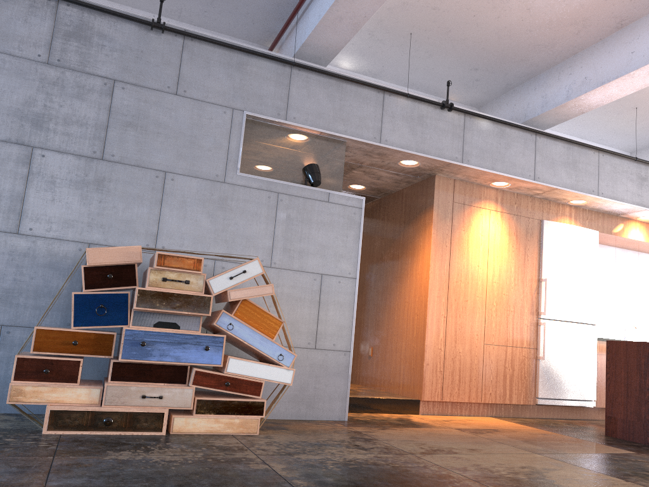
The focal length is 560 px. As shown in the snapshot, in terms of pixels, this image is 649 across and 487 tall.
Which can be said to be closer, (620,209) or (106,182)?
(106,182)

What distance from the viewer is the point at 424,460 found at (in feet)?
12.1

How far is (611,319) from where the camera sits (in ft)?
27.8

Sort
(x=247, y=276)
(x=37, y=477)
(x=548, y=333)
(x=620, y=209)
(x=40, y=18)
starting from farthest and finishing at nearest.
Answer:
(x=620, y=209) > (x=548, y=333) > (x=40, y=18) > (x=247, y=276) > (x=37, y=477)

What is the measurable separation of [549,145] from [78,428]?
18.5 ft

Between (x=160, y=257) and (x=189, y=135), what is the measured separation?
1.44 metres

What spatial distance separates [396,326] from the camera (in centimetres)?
686

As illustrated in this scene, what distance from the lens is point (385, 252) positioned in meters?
7.41

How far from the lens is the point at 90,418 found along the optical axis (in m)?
3.64

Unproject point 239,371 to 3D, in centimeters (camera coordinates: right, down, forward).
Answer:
(-80, 85, 413)

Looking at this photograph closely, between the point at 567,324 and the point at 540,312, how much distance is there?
43 cm

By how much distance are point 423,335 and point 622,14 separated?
12.3ft

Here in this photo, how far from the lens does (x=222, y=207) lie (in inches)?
195

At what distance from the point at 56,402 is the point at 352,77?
3896 millimetres

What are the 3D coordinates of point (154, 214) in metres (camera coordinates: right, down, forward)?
(-1.63, -0.35, 4.72)

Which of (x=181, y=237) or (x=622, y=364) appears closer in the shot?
(x=181, y=237)

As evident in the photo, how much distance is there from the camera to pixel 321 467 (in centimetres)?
325

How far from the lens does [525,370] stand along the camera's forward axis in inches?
265

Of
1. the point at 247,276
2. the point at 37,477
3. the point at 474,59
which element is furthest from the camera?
the point at 474,59

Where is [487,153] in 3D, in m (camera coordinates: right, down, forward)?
(1.55, -1.13, 6.23)

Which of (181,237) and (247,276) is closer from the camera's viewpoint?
(247,276)

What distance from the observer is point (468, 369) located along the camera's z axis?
21.0 ft

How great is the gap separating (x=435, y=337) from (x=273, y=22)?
381 cm
